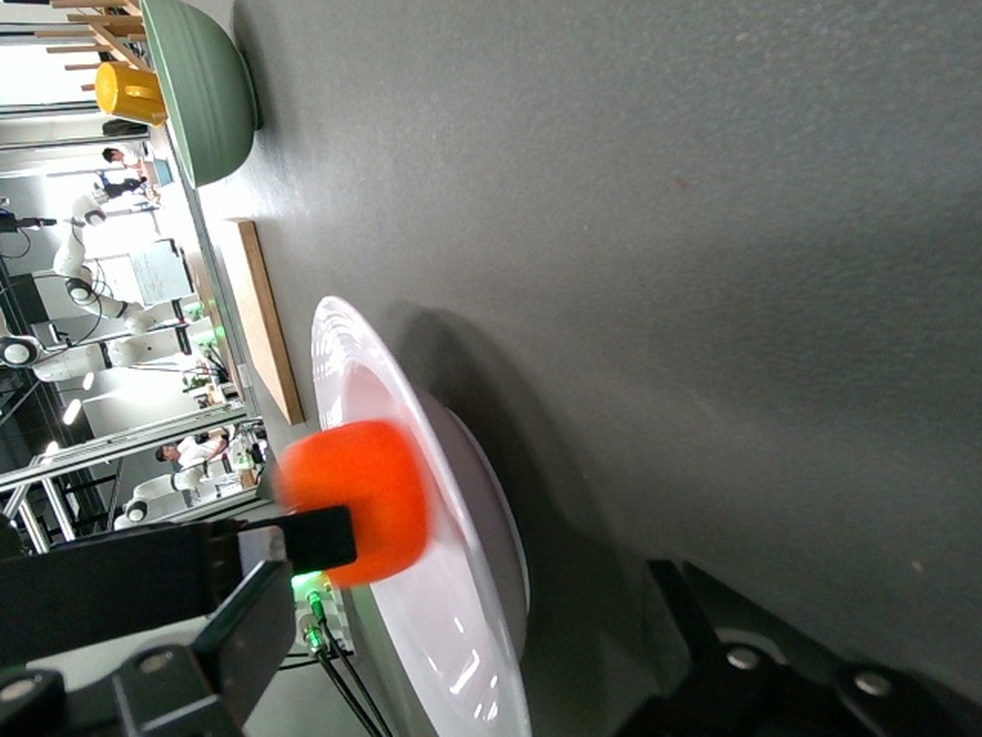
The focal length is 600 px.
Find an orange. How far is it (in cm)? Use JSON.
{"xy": [362, 501], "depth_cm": 22.7}
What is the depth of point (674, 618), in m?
0.120
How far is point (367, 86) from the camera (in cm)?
23.7
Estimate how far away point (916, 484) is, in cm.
8.8
